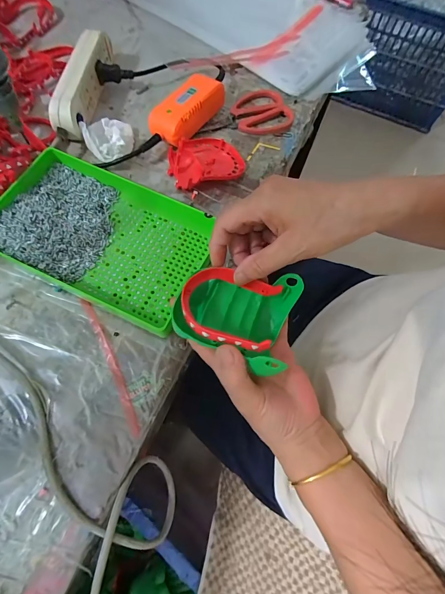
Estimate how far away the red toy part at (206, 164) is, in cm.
41.5
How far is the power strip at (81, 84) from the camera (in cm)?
42.9
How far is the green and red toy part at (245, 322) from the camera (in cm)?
26.4
